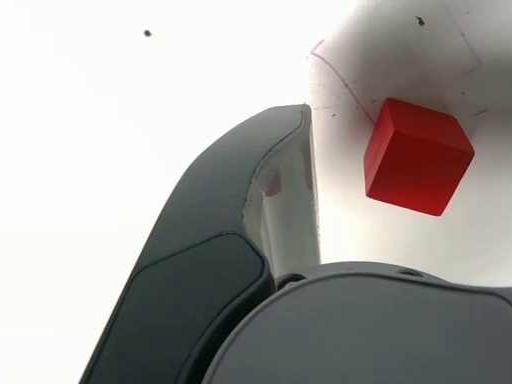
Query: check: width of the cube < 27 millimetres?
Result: Nope.
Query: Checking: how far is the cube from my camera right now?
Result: In camera coordinates, the cube has a depth of 182 millimetres.
